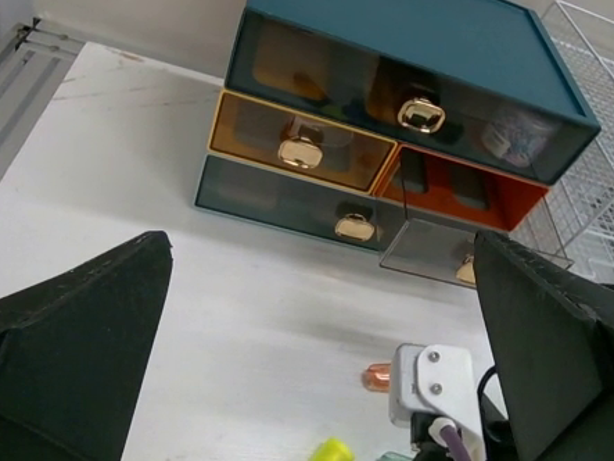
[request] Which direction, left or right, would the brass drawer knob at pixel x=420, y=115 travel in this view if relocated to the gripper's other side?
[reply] Left.
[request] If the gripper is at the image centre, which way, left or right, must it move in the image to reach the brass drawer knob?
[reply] Right.
